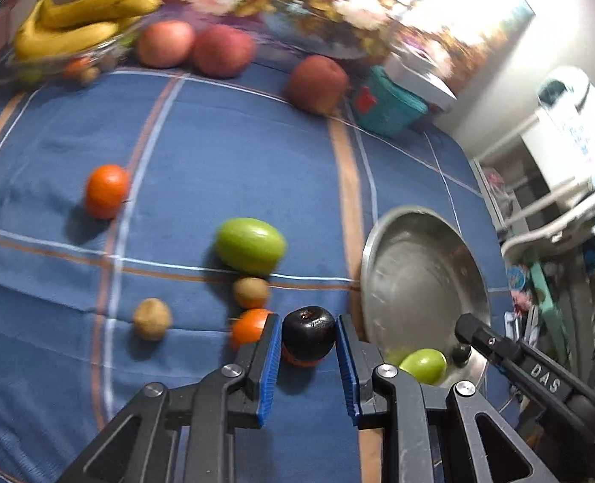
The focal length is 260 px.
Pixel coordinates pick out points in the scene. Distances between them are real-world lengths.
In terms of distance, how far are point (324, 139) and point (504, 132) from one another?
579 mm

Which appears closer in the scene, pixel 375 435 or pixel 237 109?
pixel 375 435

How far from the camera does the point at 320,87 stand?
0.269 m

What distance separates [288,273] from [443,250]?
22.0cm

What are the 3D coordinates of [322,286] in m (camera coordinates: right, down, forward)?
(0.021, 0.037, 0.216)

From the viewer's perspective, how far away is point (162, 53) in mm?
215

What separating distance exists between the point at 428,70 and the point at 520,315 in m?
0.453

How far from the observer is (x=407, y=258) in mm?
280

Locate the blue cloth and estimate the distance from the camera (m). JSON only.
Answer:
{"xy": [199, 157], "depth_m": 0.213}

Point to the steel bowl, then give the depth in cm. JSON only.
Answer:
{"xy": [423, 289], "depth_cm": 27.4}

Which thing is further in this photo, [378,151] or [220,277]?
[378,151]

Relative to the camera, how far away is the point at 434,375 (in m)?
0.192

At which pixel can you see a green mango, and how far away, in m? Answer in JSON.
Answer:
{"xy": [251, 245], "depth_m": 0.171}

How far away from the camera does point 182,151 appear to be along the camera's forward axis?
208mm

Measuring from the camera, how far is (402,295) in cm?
25.7

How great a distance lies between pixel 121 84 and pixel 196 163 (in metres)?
0.157

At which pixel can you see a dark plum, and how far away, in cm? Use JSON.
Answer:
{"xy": [308, 332], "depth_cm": 11.4}

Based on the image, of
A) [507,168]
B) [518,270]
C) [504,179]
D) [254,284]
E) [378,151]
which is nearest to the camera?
[254,284]

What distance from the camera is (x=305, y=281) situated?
0.212 meters

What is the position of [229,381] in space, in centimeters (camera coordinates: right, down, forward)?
(-2.1, 4.2, 6.8)

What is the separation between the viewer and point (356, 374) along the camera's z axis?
7.0 centimetres
